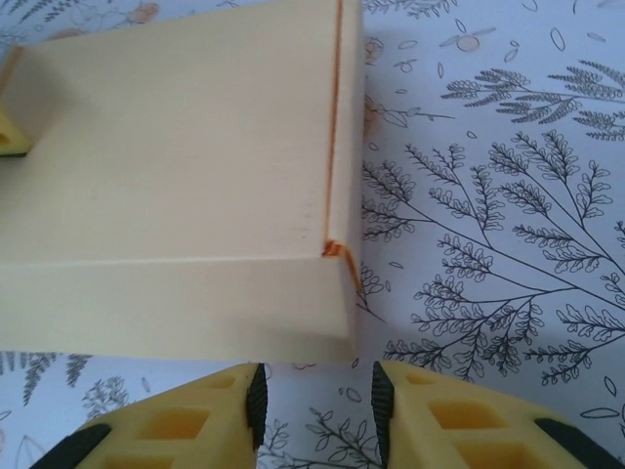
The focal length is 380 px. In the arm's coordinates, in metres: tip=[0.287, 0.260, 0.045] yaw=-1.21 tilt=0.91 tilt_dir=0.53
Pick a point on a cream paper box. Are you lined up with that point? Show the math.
Cream paper box: pixel (181, 202)
Going straight down, the gripper lands at: (340, 388)
Gap right in the picture ≈ -0.037 m
Gap up in the picture ≈ 0.048 m
Picture right, in the arm's axes = (cos(yaw), sin(yaw)) = (cos(-1.21), sin(-1.21)) = (0.353, -0.936)
Picture up, in the arm's axes = (-sin(yaw), cos(yaw)) = (0.936, 0.353)
Move = gap right × picture right + gap up × picture up = -0.037 × (0.353, -0.936) + 0.048 × (0.936, 0.353) = (0.032, 0.052) m
Target = tip + move = (0.287, 0.260) + (0.032, 0.052) = (0.319, 0.312) m
Length of the move = √(0.032² + 0.052²) = 0.061 m
Lined up (within 0.02 m)? 0.061 ≥ 0.02, so no
